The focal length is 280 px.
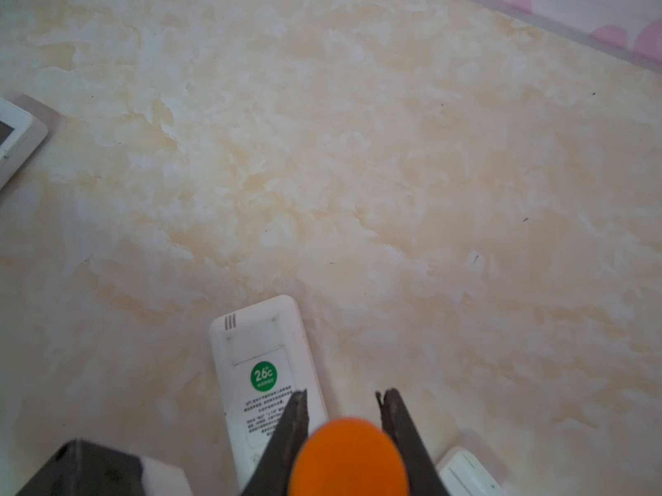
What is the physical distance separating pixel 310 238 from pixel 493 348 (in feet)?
0.455

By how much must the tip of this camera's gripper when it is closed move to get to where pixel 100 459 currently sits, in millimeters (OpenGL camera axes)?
(-76, -13, 3)

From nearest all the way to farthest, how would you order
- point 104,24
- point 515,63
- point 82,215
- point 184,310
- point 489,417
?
point 489,417, point 184,310, point 82,215, point 515,63, point 104,24

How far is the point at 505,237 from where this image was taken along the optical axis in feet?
0.631

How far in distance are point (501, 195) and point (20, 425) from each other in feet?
1.125

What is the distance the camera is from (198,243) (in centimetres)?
20.0

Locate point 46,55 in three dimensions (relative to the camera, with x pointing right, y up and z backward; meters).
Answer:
(-0.244, 0.155, -0.249)

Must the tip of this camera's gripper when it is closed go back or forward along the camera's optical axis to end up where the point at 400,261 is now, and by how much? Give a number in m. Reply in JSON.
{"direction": "forward", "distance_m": 0.097}

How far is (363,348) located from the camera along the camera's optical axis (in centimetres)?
17.7

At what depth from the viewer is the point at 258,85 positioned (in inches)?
9.19

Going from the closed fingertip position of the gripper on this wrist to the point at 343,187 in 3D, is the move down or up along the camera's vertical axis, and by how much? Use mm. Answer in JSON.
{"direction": "up", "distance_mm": 93}

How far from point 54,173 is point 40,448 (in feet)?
0.574

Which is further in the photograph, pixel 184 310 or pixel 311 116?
pixel 311 116

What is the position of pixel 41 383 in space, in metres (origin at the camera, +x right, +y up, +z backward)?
(-0.180, -0.079, -0.180)

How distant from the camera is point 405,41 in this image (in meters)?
0.240

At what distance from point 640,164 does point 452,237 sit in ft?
0.522

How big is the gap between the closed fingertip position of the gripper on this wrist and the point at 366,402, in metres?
0.087

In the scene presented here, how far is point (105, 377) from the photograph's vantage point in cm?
18.0

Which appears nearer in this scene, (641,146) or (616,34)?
(641,146)

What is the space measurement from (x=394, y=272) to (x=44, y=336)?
233 mm

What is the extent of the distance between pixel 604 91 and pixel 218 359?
1.143 feet

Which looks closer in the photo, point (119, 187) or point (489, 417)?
point (489, 417)

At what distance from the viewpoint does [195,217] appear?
0.673 feet

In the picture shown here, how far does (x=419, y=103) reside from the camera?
8.79 inches

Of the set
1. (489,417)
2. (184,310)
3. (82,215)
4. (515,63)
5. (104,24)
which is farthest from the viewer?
(104,24)

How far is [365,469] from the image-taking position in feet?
0.197

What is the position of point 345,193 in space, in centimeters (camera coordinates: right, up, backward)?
(1.1, 3.8, -20.6)
